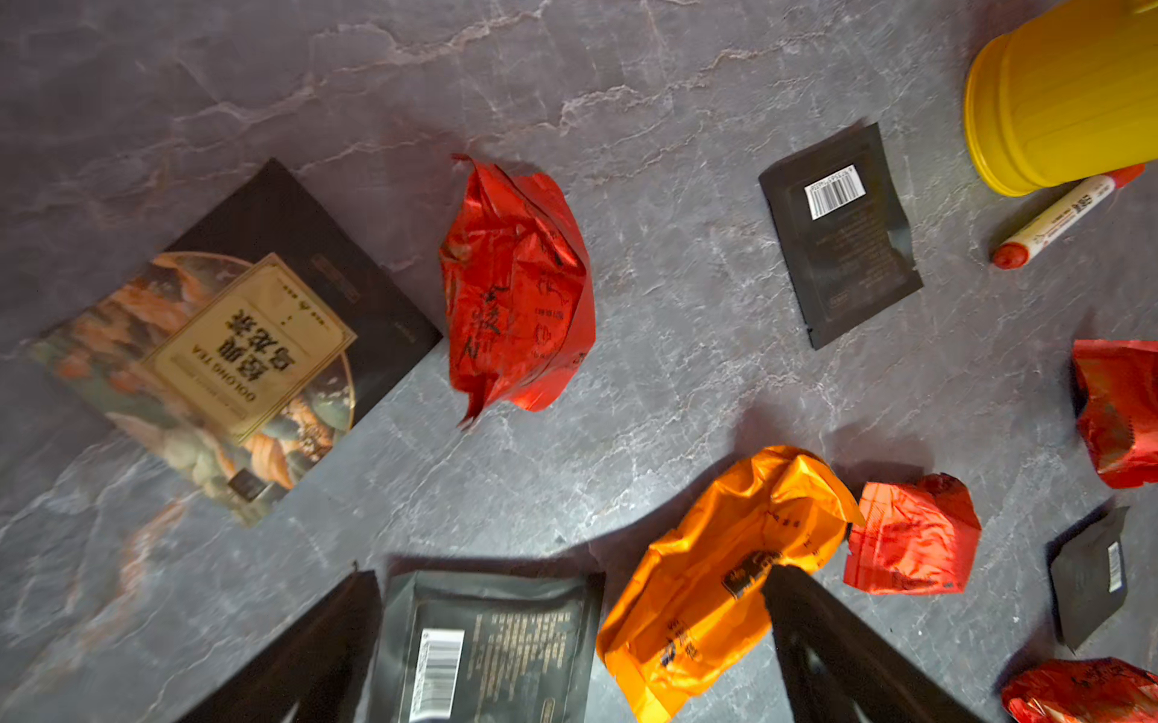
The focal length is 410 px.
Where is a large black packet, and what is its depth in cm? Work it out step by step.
Pixel: (838, 214)
Edges: (816, 145), (870, 317)
Size in the image = sqrt((870 - 816)**2 + (317 - 145)**2) = 180 px
Actual size ~ 9.1 cm
Depth = focal length * actual size / size in the image = 410 * 9.1 / 180 = 20.7 cm
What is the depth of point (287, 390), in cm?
14.3
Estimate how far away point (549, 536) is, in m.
0.18
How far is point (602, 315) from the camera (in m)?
0.18
